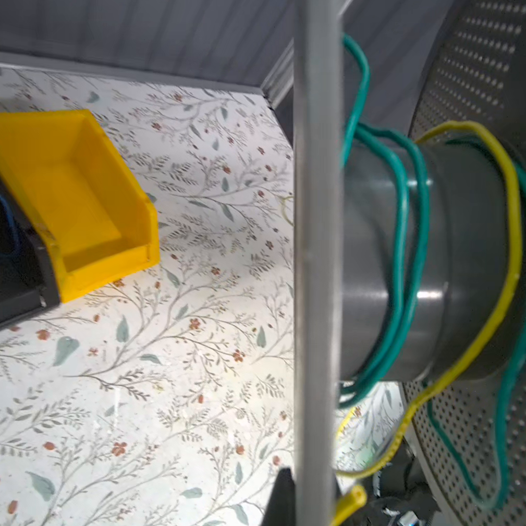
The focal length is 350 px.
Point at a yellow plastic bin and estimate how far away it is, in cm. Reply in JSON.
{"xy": [78, 193], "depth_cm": 44.6}
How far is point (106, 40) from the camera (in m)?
0.548
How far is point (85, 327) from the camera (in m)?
0.396
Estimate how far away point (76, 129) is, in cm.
41.4
